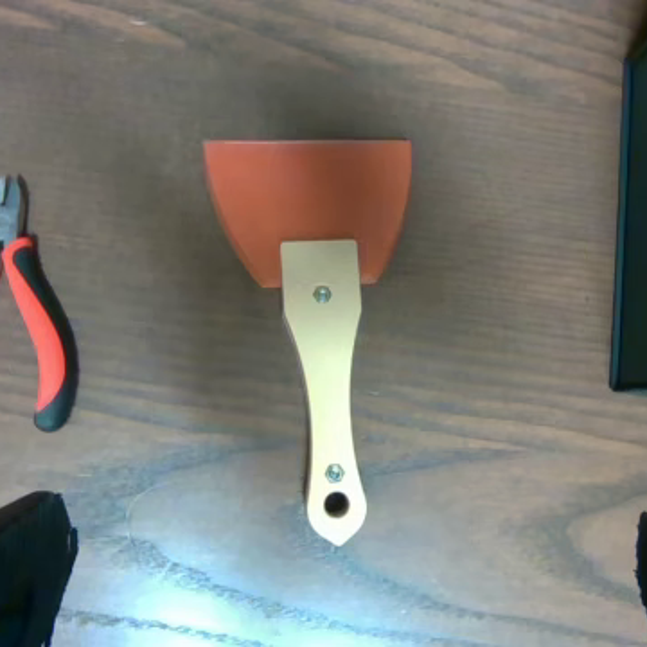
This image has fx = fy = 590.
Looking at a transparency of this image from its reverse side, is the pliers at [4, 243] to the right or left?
right
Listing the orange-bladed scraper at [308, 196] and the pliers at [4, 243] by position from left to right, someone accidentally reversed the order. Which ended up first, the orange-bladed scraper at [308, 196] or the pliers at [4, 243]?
the orange-bladed scraper
